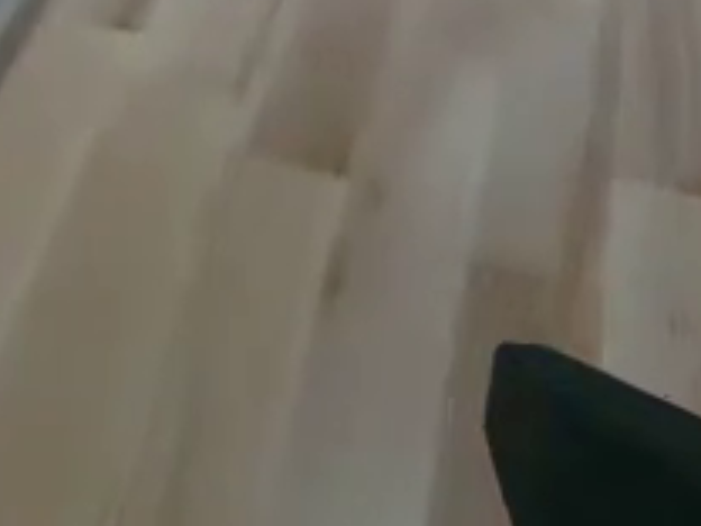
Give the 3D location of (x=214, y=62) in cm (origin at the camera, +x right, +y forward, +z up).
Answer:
(-5.2, 40.7, 7.6)

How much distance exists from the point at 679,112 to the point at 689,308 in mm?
87

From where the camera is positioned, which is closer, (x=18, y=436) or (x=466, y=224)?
(x=18, y=436)

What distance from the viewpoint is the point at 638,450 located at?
88 mm

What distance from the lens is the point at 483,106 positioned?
41.6 cm

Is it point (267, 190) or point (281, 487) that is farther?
point (267, 190)

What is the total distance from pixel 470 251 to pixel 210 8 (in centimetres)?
14.1

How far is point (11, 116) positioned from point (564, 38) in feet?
0.705

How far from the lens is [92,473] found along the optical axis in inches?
12.19

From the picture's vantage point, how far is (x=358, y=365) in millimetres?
345

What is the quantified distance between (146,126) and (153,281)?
2.58 inches

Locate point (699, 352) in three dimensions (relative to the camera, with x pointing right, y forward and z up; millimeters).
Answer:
(105, 369, -27)

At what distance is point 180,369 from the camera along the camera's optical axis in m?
0.333

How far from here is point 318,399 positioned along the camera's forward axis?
1.103ft

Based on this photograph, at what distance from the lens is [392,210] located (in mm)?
381

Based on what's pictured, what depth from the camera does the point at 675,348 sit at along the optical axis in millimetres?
368

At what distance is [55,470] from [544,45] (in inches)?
9.83

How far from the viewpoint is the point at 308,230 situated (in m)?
0.370

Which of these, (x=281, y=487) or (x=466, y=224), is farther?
(x=466, y=224)

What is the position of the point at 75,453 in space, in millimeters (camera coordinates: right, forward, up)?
(-80, 312, -56)
